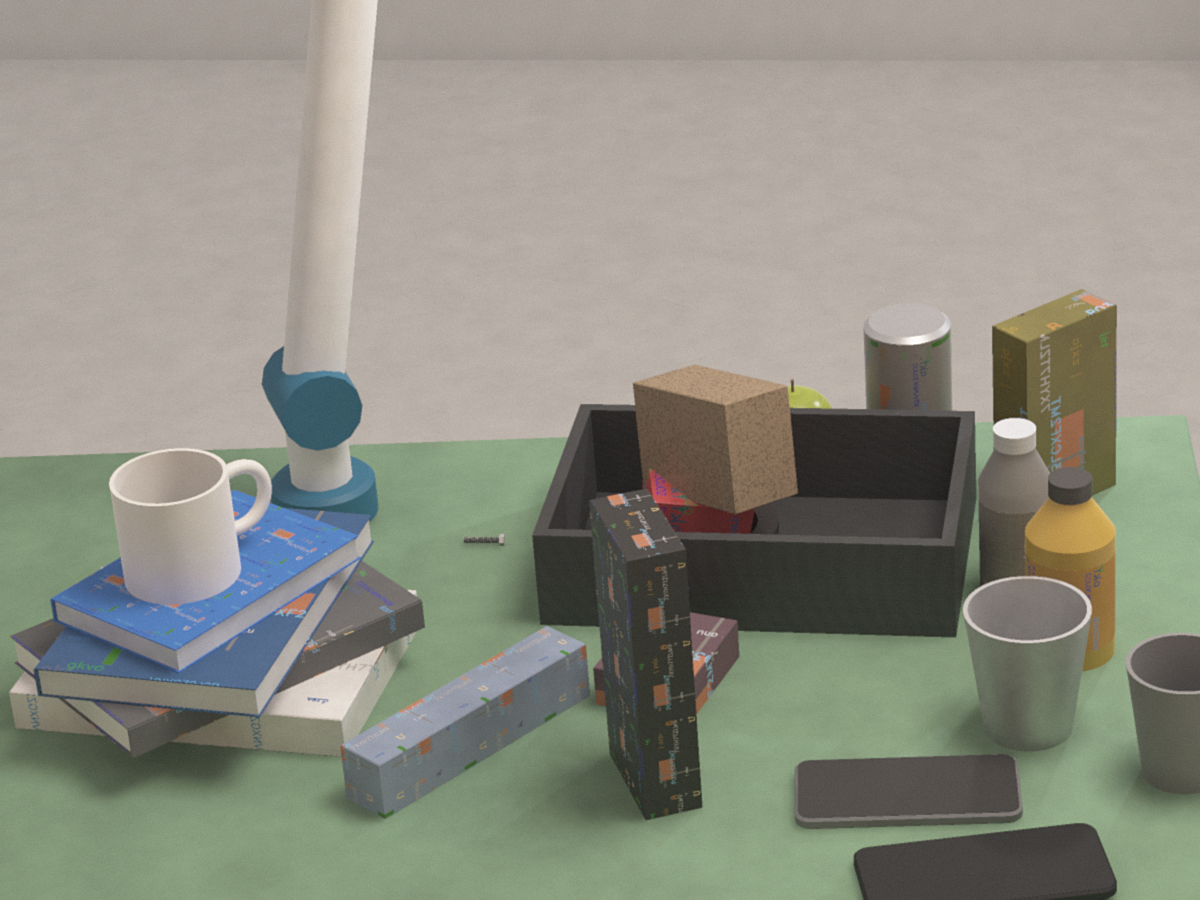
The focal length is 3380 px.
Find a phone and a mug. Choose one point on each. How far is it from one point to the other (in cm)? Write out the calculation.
Phone: pixel (991, 867), depth: about 213.2 cm
Mug: pixel (181, 523), depth: about 228.8 cm
Offset across the image: about 57.1 cm
Depth offset = 228.8 - 213.2 = 15.6 cm
Distance = sqrt(offset across the image^2 + depth offset^2) = sqrt(57.1^2 + 15.6^2) = 59.2 cm
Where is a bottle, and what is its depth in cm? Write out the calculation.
Position in the image: (1009, 499)
Edges: (978, 502), (1044, 502)
Span in pixels = 1044 - 978 = 66 px
Physical span: about 4.6 cm
Depth = focal length * physical span / span in pixels = 3380 * 4.6 / 66 = 235.6 cm
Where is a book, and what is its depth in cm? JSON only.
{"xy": [210, 623], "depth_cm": 229.1}
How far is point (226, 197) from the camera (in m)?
5.41
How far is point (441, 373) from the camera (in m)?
4.81
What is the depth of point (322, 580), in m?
2.37
